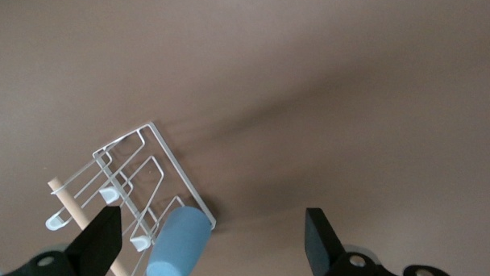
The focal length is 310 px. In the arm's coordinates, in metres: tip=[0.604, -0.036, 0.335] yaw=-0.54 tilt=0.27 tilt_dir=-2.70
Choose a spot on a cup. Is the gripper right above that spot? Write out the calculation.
Cup: pixel (178, 246)
Spot straight below the gripper: (260, 68)
Error right in the picture ≈ -0.105 m
Error up in the picture ≈ -0.226 m
Picture right, in the arm's axes = (cos(yaw), sin(yaw)) = (cos(-0.54), sin(-0.54)) = (0.858, -0.514)
Picture up, in the arm's axes = (-sin(yaw), cos(yaw)) = (0.514, 0.858)
Move = error right * picture right + error up * picture up = -0.105 * (0.858, -0.514) + (-0.226) * (0.514, 0.858) = (-0.206, -0.140) m
Goal = tip + move = (0.604, -0.036) + (-0.206, -0.140) = (0.398, -0.176) m
Length of the move = sqrt((-0.206)^2 + (-0.140)^2) = 0.249 m
Lined up (within 0.02 m)? 0.249 >= 0.02, so no
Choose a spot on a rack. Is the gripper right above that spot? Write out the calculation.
Rack: pixel (155, 177)
Spot straight below the gripper: (260, 68)
Error right in the picture ≈ -0.187 m
Error up in the picture ≈ -0.200 m
Picture right, in the arm's axes = (cos(yaw), sin(yaw)) = (cos(-0.54), sin(-0.54)) = (0.858, -0.514)
Picture up, in the arm's axes = (-sin(yaw), cos(yaw)) = (0.514, 0.858)
Move = error right * picture right + error up * picture up = -0.187 * (0.858, -0.514) + (-0.200) * (0.514, 0.858) = (-0.263, -0.075) m
Goal = tip + move = (0.604, -0.036) + (-0.263, -0.075) = (0.341, -0.111) m
Length of the move = sqrt((-0.263)^2 + (-0.075)^2) = 0.273 m
Lined up (within 0.02 m)? 0.273 >= 0.02, so no
